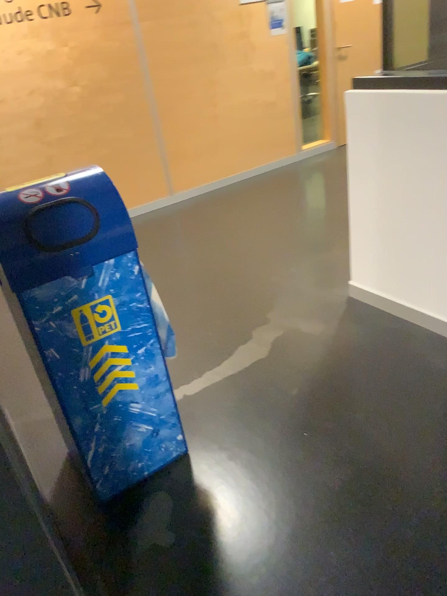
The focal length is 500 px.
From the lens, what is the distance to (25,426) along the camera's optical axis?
6.72 ft

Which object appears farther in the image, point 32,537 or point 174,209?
point 174,209

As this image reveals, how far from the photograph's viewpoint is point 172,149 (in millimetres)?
4707

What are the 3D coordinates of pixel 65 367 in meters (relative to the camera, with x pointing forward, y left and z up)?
(1.50, 0.48, -0.23)

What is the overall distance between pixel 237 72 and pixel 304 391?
3.87 meters

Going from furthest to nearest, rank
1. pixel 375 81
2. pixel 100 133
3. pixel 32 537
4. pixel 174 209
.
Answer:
pixel 174 209 → pixel 100 133 → pixel 375 81 → pixel 32 537

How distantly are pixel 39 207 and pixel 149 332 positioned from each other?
545mm

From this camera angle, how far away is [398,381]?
2053 mm

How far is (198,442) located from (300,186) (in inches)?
127

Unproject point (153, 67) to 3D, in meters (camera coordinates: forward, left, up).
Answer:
(4.35, 0.60, 1.97)

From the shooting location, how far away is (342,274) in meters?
2.98

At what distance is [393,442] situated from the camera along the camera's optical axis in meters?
1.77

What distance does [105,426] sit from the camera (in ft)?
5.48

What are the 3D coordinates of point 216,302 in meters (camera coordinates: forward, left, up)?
(2.88, 0.03, -0.06)

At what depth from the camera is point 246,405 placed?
2068 millimetres

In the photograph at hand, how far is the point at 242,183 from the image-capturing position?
4.99 meters

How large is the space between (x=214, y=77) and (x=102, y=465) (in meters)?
4.06

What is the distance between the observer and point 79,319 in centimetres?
149

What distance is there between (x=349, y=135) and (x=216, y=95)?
288 centimetres

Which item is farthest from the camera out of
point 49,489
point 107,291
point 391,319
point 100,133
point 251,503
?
point 100,133

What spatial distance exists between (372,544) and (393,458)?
345 millimetres

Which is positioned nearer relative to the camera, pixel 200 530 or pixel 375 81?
pixel 200 530

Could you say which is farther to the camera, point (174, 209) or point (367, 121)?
point (174, 209)
